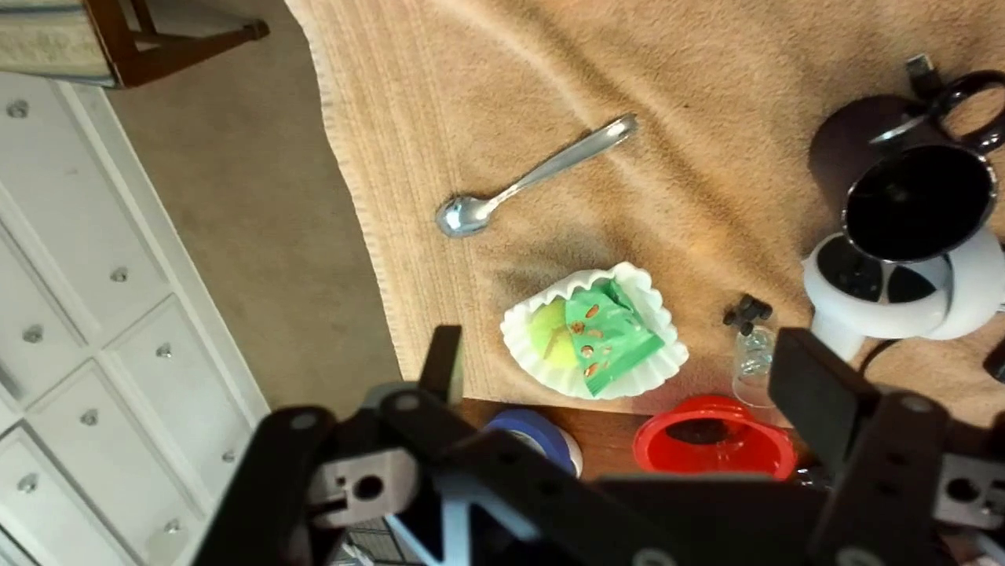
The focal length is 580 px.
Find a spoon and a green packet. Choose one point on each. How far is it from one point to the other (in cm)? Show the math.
Spoon: at (553, 165), depth ≈ 48.2 cm
Green packet: at (620, 345), depth ≈ 50.6 cm
Difference in the image plane ≈ 16.5 cm
Depth difference = 50.6 - 48.2 = 2.4 cm
Distance = √(difference in the image plane² + depth difference²) = √(16.5² + 2.4²) = 16.7 cm
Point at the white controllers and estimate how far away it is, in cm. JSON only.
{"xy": [876, 317], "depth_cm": 39.0}
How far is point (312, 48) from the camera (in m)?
0.485
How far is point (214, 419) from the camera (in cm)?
192.6
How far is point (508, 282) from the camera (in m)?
0.558
